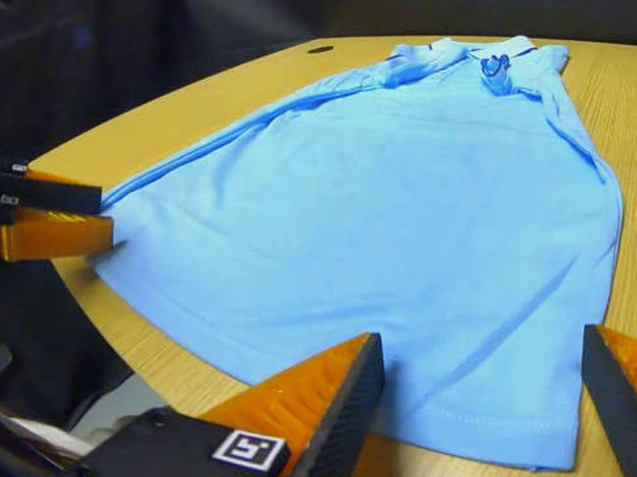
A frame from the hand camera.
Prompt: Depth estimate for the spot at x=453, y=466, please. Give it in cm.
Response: 11.8 cm

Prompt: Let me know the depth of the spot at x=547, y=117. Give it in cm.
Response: 28.7 cm

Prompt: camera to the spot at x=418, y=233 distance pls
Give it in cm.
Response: 22.0 cm

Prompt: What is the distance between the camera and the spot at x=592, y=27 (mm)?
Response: 493 mm

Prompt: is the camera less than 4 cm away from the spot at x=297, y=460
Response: no

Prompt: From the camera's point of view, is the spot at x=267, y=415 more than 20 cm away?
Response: no

